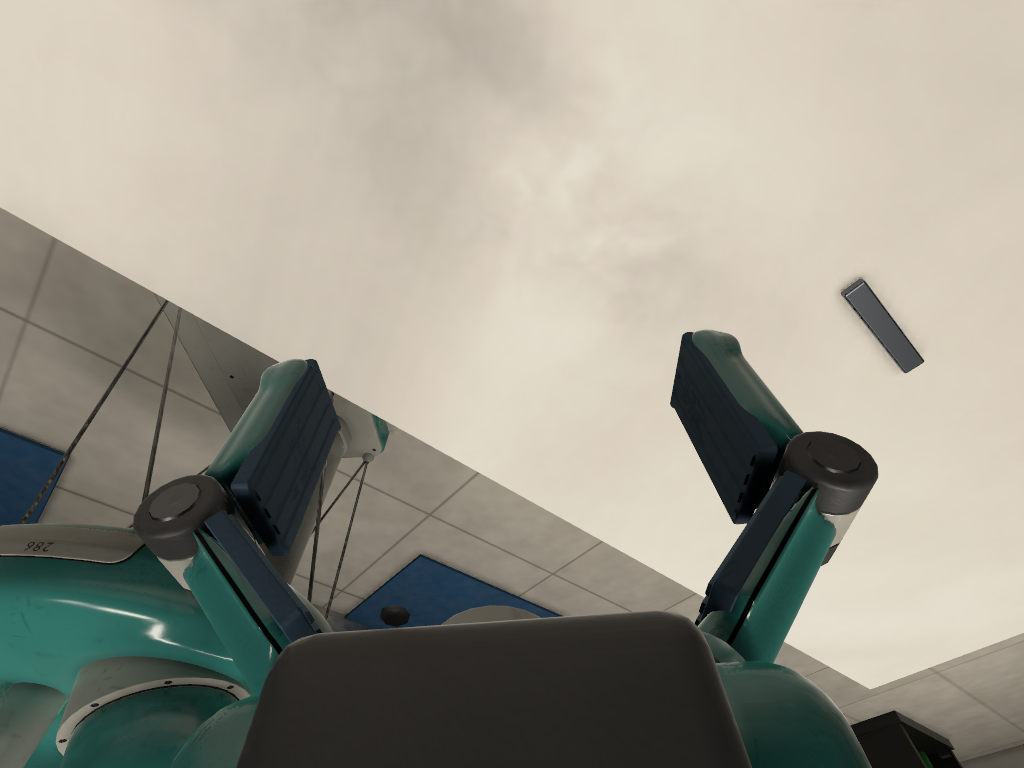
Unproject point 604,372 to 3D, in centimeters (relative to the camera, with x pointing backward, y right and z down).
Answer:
(-42.6, 8.1, -1.0)

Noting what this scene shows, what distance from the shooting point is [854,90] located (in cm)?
30.5

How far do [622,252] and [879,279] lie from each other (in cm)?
21.1

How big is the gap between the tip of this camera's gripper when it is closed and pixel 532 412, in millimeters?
315

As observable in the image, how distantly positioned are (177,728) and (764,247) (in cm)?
62.5

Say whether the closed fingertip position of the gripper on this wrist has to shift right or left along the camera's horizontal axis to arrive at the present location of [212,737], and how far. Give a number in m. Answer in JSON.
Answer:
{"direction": "left", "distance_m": 0.027}

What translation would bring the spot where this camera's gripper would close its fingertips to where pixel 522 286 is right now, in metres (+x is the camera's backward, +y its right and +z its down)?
(-0.237, 0.011, -0.074)

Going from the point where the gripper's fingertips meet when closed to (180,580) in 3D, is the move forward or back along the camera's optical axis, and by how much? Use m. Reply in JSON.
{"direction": "back", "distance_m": 0.042}

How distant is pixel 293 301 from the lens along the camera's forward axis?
37.2cm

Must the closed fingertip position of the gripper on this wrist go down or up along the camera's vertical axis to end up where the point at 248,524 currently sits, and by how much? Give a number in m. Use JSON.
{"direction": "down", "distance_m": 0.032}

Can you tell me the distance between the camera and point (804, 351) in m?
0.42

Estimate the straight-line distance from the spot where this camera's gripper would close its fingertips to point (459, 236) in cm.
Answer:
23.9

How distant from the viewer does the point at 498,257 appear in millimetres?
359

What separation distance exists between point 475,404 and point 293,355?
158mm

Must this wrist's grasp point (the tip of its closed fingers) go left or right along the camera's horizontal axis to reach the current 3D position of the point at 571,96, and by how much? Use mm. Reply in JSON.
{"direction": "right", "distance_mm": 39}

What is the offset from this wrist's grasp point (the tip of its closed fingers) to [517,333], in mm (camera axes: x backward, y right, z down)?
(-262, 7, -40)

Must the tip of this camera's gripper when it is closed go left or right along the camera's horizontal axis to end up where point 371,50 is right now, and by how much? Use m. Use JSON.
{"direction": "left", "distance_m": 0.078}

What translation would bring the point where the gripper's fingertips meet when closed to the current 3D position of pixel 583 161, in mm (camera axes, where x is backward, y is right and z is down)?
(-186, 50, -146)

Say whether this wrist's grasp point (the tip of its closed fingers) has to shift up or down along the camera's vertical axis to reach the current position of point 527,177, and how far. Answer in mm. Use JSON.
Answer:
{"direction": "up", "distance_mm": 137}

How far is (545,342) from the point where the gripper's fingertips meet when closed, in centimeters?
27.2
